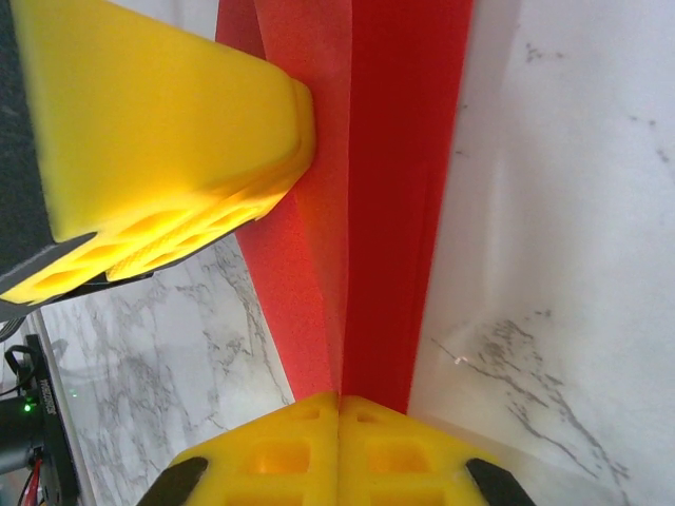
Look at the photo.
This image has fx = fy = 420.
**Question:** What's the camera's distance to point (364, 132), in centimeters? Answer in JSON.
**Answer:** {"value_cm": 7.9}

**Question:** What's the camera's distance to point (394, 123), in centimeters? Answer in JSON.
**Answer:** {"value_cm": 7.8}

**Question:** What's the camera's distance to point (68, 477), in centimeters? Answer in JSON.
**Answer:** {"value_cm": 31.5}

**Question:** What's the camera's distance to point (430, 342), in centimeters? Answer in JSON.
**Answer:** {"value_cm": 8.1}

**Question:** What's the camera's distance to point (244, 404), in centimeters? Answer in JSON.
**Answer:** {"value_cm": 13.3}

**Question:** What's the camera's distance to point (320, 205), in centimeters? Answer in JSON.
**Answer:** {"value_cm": 9.0}

